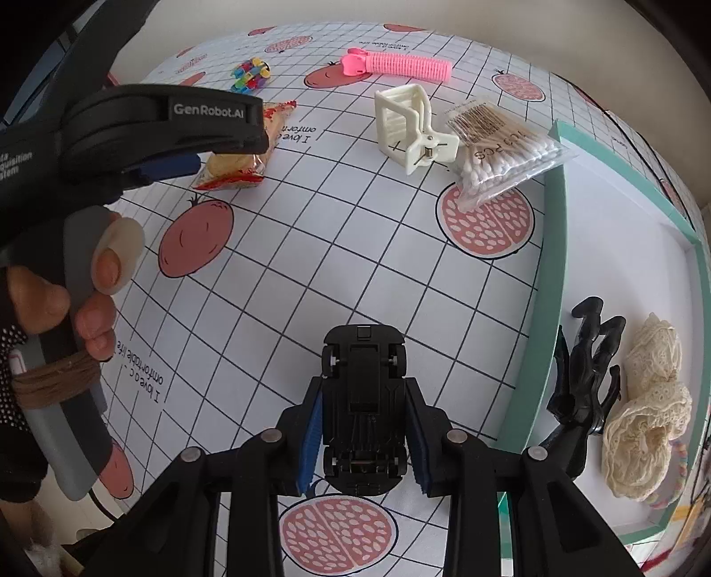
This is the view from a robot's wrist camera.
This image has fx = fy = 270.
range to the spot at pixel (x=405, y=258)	0.140m
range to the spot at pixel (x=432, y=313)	0.132m
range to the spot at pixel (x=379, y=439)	0.100m
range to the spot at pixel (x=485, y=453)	0.067m
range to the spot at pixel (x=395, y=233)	0.143m
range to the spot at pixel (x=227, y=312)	0.142m
